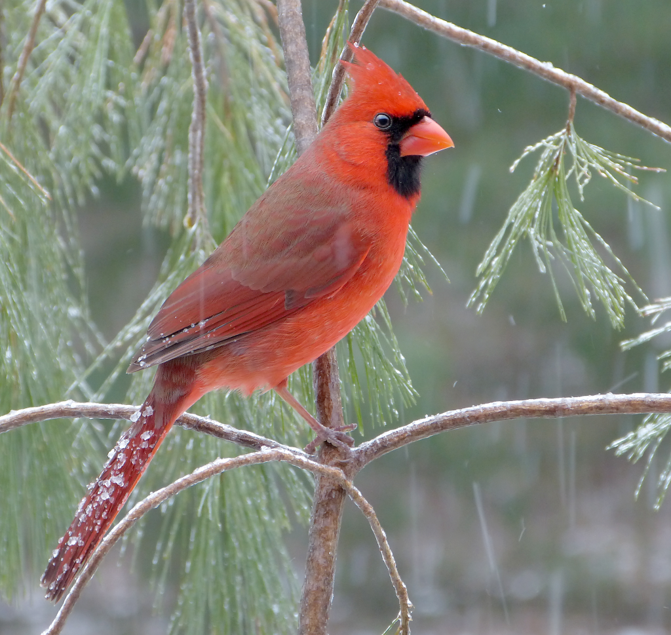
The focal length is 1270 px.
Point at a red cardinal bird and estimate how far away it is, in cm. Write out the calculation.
Pixel: (275, 284)
Endpoints: (42, 582), (420, 99)
Apparent size = sqrt((420 - 42)^2 + (582 - 99)^2) = 613 px
Physical size ≈ 21.5 cm
Distance = focal length * physical size / apparent size = 1270 * 21.5 / 613 = 44.5 cm
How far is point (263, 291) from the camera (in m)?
0.453
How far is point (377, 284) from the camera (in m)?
0.435
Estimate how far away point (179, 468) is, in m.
0.461
